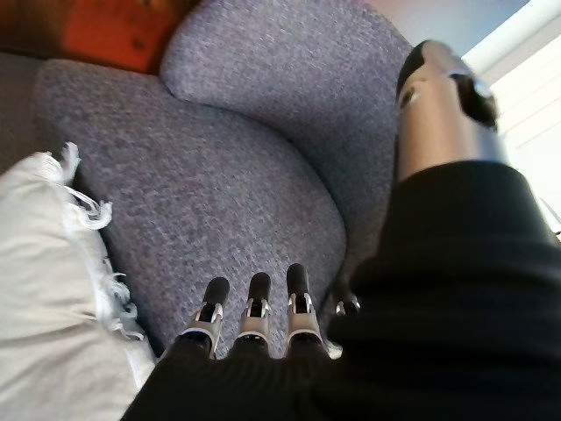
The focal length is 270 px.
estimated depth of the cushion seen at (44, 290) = 11 in
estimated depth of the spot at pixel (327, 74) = 26 in
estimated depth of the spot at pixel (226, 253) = 15 in
